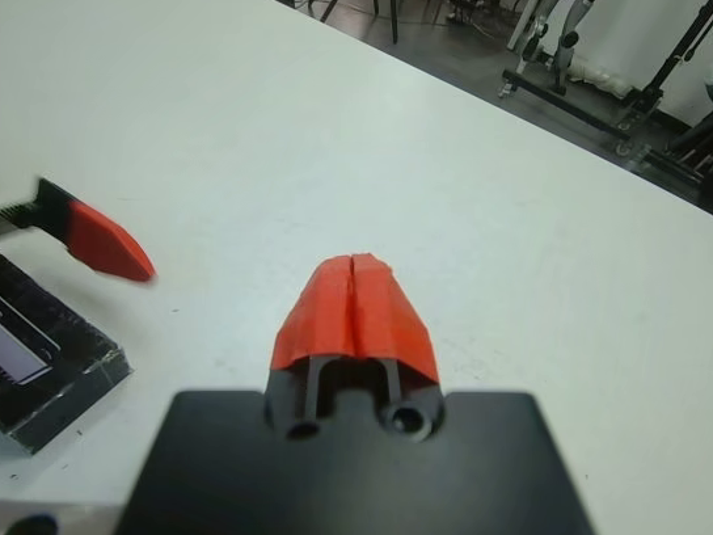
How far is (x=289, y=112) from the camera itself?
0.419m

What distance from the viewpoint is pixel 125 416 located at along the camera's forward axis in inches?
7.20

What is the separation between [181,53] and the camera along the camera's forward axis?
460 millimetres

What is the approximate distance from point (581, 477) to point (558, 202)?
0.282 metres

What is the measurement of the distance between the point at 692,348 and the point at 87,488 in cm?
40.8

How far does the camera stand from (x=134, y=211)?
27.8 centimetres

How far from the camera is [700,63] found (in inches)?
95.34

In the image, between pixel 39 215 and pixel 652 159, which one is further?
pixel 652 159

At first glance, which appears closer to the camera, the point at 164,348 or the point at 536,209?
the point at 164,348

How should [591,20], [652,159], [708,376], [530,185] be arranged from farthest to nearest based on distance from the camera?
[591,20] > [652,159] > [530,185] > [708,376]

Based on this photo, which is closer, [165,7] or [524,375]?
[524,375]

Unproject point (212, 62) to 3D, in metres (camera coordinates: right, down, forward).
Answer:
(-0.163, -0.232, 0.461)

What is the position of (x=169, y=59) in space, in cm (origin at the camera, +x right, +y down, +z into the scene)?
(-20.5, -22.7, 44.3)

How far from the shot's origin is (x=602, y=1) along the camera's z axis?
105.56 inches

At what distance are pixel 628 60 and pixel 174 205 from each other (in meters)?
3.373

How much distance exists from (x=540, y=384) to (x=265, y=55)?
47.9cm

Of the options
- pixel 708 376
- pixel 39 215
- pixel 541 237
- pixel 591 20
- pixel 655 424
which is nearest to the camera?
pixel 39 215

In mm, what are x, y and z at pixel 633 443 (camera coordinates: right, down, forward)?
(169, 108, 232)

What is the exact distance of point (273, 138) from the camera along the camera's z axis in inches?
14.95

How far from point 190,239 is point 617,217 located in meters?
0.413

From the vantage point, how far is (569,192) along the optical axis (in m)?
0.429

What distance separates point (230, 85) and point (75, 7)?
9.89 inches

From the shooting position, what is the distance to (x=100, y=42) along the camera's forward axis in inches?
17.27
